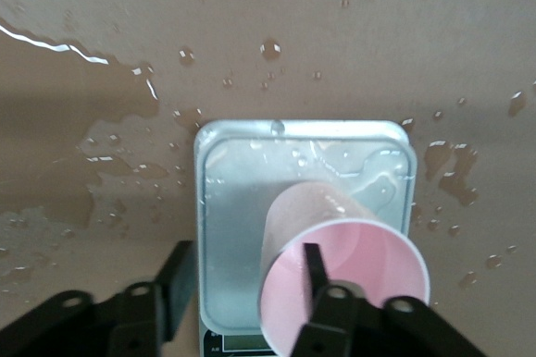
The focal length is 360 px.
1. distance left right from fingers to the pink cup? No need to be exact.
3 in right, approximately.
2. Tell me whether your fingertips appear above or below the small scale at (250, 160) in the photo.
In the photo, the fingertips are below the small scale at (250, 160).
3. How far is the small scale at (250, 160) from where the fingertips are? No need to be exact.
Distance is 3 in.
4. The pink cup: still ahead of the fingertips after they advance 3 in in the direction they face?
No
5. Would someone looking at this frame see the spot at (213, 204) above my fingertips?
Yes.
